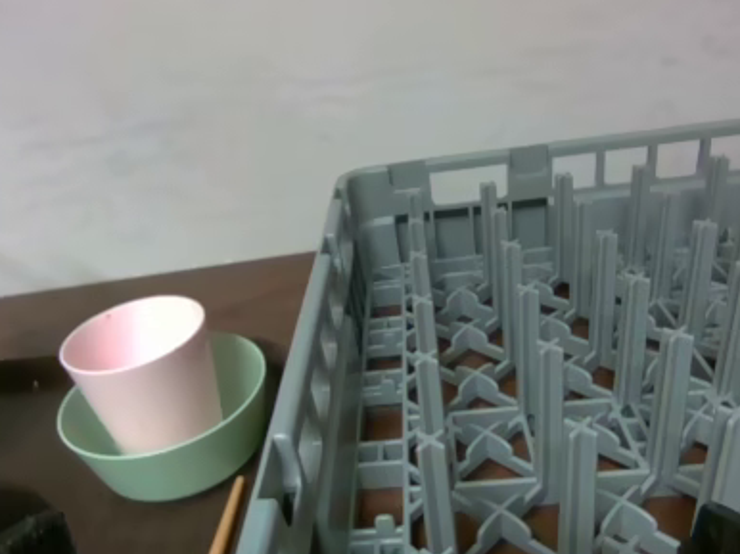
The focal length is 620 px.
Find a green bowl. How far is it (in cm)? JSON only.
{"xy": [163, 474], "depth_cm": 31.6}
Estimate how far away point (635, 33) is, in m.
0.526
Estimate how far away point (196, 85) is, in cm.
54.5
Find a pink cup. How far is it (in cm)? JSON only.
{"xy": [150, 374], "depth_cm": 30.1}
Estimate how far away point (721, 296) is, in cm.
39.3
